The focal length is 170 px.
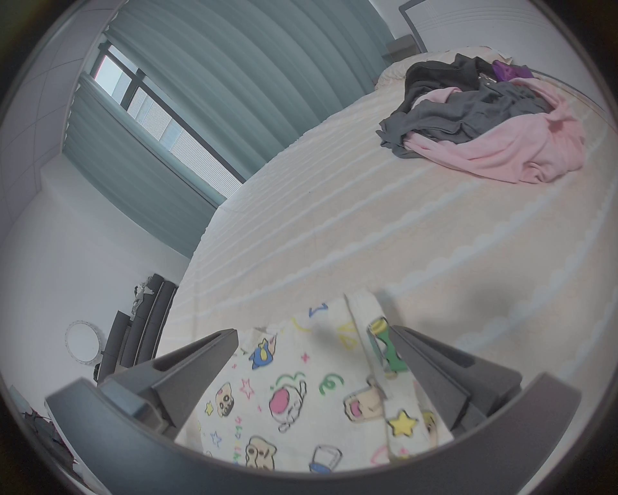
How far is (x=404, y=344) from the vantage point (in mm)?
71

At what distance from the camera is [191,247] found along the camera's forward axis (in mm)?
2023

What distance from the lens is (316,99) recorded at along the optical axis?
1.000 m

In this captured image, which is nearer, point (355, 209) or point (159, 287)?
point (355, 209)

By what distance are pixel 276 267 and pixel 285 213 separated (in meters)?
0.159

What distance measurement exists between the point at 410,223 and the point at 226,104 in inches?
60.63

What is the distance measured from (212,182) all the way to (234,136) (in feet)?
1.850

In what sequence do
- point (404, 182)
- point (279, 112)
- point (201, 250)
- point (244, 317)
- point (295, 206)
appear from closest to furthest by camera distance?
point (404, 182) < point (244, 317) < point (295, 206) < point (201, 250) < point (279, 112)

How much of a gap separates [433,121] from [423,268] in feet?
0.829

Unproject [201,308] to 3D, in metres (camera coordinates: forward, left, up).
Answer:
(0.419, 0.310, -0.176)

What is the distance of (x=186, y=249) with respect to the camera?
204.2 cm

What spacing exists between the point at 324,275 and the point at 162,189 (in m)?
2.088

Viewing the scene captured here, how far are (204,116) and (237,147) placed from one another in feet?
1.295

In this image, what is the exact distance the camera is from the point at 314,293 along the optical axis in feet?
0.721

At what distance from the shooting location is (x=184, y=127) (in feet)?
3.559

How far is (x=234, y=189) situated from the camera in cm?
159.6

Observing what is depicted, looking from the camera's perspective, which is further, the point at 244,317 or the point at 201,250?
the point at 201,250

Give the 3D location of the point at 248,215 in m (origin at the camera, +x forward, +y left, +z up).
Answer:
(0.611, 0.229, 0.124)

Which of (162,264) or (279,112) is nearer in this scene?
(279,112)

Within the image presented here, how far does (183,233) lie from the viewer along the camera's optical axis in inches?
72.67

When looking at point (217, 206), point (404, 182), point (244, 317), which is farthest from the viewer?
point (217, 206)

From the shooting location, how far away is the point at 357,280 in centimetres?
19.3

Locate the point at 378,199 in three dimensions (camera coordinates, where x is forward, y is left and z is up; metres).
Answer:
(0.244, -0.110, 0.076)
